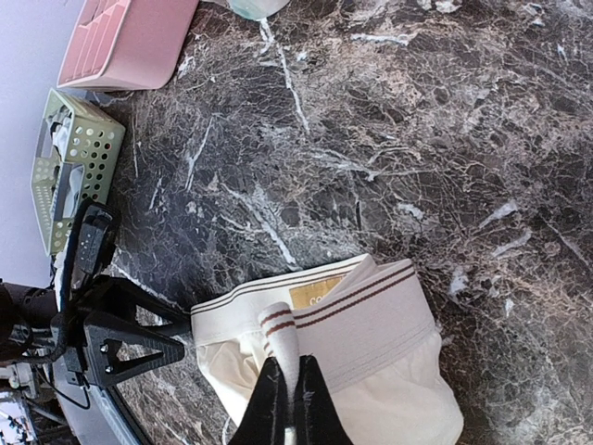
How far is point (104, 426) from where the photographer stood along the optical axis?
0.45 metres

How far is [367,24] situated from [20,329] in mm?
366

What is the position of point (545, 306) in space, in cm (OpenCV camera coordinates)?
(12.8, 4.2, 11.8)

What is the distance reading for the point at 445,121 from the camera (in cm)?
15.3

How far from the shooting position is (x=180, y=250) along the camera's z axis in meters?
0.29

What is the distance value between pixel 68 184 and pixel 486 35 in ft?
1.46

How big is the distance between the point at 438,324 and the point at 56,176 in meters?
0.61

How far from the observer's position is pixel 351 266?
7.15 inches

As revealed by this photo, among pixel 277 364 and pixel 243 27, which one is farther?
pixel 243 27

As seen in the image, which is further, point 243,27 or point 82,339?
point 243,27

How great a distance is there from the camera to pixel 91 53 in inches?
13.87

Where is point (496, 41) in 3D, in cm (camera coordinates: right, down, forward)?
(11.7, -10.2, 13.2)

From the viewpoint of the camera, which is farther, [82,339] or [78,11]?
[78,11]

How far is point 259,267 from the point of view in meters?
0.23

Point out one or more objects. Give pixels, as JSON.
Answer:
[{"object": "small tan label", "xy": [313, 295]}]

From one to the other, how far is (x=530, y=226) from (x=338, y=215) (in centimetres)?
11.1

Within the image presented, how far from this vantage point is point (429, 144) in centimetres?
15.9

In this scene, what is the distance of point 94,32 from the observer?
1.176 feet
